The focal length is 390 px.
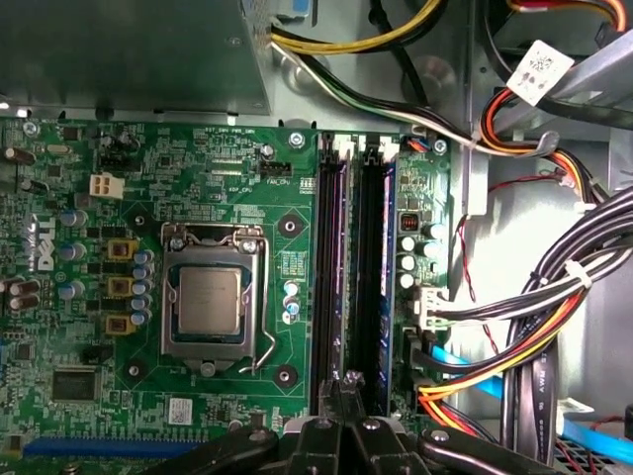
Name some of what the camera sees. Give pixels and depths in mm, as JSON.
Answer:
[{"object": "processor socket", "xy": [210, 303], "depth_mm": 189}, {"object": "green motherboard", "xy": [247, 159], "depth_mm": 196}]

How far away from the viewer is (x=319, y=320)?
0.636 feet

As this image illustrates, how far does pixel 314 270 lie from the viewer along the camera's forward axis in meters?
0.20

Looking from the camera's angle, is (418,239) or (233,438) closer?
(233,438)

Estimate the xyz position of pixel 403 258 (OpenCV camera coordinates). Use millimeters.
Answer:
(42, 7, 186)

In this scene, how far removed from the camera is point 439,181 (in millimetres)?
198

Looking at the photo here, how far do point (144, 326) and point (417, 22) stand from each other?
0.603 ft

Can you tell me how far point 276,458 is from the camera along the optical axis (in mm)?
97

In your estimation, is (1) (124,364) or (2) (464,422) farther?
(1) (124,364)

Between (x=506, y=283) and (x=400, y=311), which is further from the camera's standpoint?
(x=506, y=283)

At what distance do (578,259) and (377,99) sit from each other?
0.12 metres

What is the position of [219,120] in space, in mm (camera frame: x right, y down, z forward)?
(-50, -63, 202)

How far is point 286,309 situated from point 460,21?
17.8 centimetres

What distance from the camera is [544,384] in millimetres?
145

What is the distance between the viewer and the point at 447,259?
20.5 centimetres

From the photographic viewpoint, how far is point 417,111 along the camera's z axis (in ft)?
0.63

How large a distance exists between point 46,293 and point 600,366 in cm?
29.9

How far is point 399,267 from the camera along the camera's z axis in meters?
0.19
